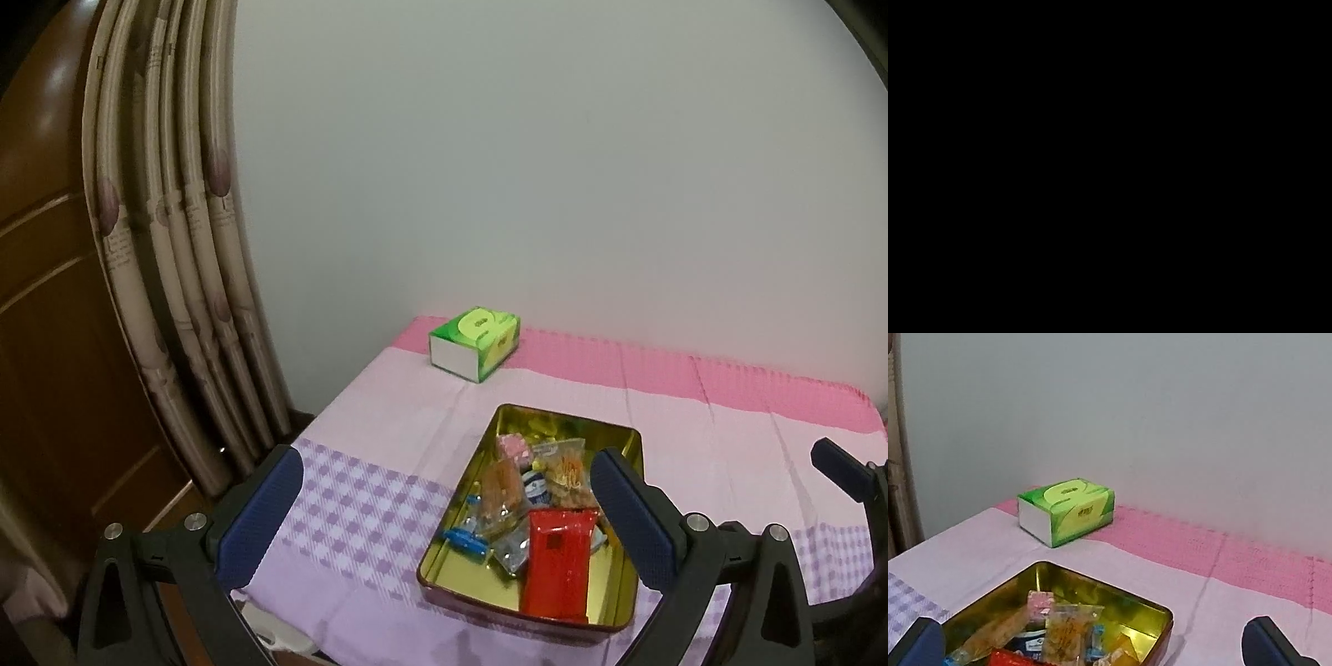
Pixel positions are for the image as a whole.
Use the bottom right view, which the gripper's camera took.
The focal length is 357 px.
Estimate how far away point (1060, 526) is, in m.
0.533
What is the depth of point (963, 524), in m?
0.595
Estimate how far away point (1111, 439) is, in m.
0.646
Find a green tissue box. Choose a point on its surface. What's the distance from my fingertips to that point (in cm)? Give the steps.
Where the fingertips would meet: pixel (1097, 615), depth ≈ 12.9 cm
Green tissue box: pixel (1068, 509), depth ≈ 53.4 cm
Ahead = object depth - fingertip depth = 53.4 - 12.9 = 40.5 cm
Right of the fingertips ≈ -4.1 cm
Down from the fingertips ≈ -4.8 cm
Total distance = √(ahead² + right² + down²) = √(40.5² + (-4.1)² + (-4.8)²) = 41.0 cm
